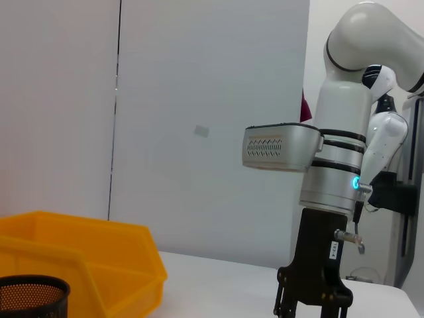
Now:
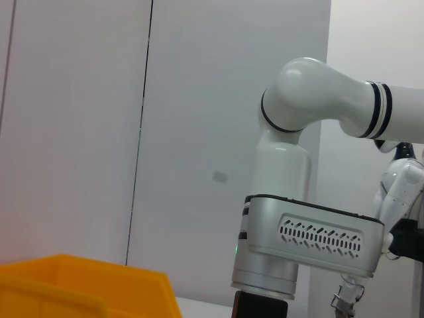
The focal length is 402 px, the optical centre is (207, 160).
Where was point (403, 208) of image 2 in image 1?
[382, 161]
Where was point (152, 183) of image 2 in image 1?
[132, 138]
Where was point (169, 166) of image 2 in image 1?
[148, 121]
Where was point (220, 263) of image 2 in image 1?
[204, 217]
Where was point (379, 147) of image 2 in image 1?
hidden
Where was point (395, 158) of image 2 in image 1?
[376, 111]
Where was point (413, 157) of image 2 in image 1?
[394, 110]
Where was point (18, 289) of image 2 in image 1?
out of view
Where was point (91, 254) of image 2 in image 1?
[70, 211]
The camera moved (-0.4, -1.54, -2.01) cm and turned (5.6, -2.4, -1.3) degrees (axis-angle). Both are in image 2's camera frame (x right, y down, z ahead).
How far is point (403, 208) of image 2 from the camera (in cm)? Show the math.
In image 1: (382, 161)
Lens distortion: small
Without the rotation = (382, 161) rotated by (-5.6, 2.4, 1.3) degrees = (403, 205)
Parallax in y = 205 - 208 = -3 px, too small to triangulate
Depth by eye ≈ 191.4 cm
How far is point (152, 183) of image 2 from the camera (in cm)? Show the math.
In image 1: (132, 138)
Lens distortion: small
Without the rotation = (132, 138) rotated by (-5.6, 2.4, 1.3) degrees = (149, 176)
Parallax in y = 176 - 183 = -7 px, too small to triangulate
Depth by eye ≈ 90.9 cm
